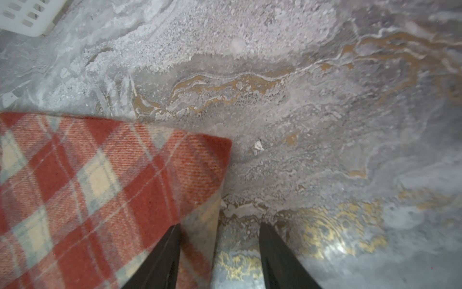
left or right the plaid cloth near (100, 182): left
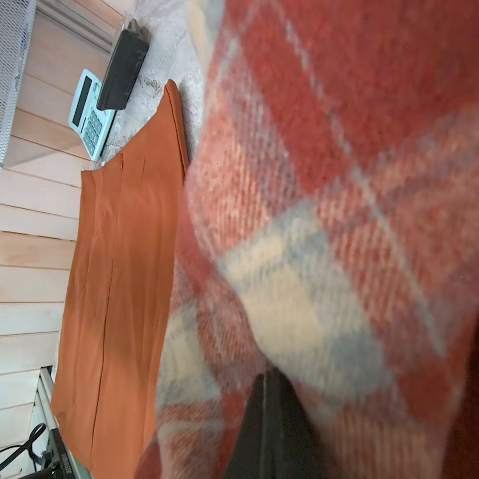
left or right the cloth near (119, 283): left
